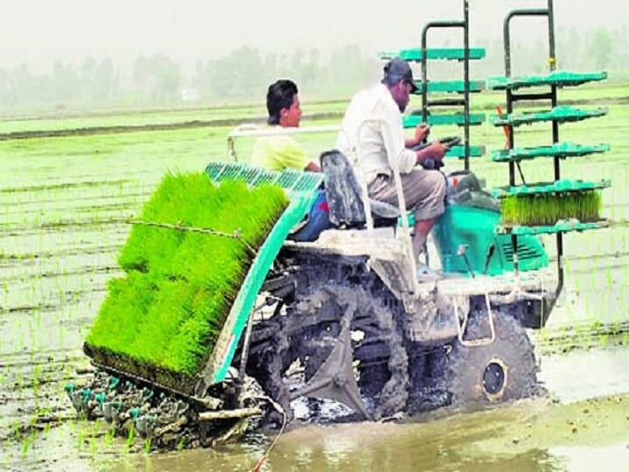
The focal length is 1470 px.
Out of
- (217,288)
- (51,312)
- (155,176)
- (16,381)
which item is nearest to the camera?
(217,288)

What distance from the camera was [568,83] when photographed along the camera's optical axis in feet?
26.9

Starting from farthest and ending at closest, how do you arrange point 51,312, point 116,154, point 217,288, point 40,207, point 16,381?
point 116,154 → point 40,207 → point 51,312 → point 16,381 → point 217,288

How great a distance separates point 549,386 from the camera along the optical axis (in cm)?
895

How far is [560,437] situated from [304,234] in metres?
1.82

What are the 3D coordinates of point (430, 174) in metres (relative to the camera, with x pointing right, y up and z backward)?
(0.68, 0.36, -8.56)

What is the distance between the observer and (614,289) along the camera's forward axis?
1220cm

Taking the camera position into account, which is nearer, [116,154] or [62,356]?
[62,356]

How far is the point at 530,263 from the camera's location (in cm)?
872

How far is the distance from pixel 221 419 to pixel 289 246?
3.47 feet

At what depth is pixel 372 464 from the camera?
739cm

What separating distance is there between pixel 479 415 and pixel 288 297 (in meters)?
1.26

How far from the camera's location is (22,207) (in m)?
20.8

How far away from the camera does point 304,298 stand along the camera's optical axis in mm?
8031

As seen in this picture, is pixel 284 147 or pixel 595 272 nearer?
pixel 284 147

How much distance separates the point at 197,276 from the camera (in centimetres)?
778

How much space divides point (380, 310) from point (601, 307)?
12.4 ft

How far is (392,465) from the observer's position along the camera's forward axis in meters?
7.36

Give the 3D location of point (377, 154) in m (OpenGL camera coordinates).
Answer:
(0.36, 0.47, -8.35)

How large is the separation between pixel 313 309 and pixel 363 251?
42cm

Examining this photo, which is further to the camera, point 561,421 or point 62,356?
point 62,356

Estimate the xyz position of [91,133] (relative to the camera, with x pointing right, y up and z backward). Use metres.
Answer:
(-6.15, 2.83, -40.38)

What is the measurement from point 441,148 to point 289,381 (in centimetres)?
166
